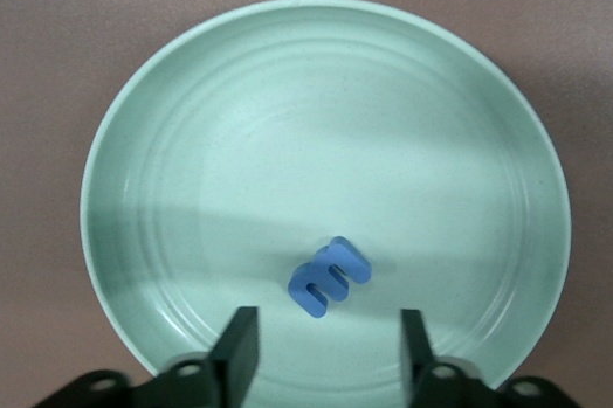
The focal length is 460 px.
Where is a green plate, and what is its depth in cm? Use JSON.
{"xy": [213, 123], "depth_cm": 19.2}
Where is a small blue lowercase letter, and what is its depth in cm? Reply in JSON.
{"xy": [329, 277], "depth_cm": 20.5}
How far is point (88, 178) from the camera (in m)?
0.178
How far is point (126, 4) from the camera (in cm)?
18.5
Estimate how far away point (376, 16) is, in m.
0.161
